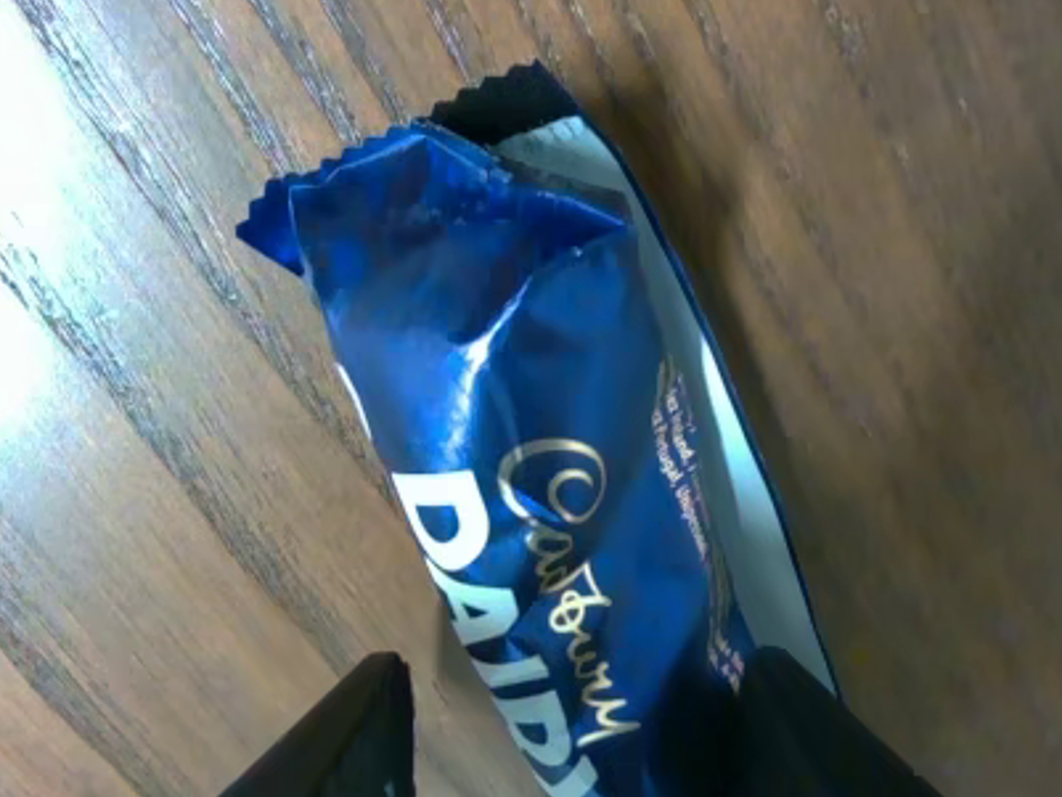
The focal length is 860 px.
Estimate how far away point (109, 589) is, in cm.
9.9
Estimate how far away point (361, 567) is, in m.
0.10
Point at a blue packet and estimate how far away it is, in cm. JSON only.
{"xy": [472, 236], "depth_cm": 6.8}
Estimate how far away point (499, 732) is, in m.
0.11
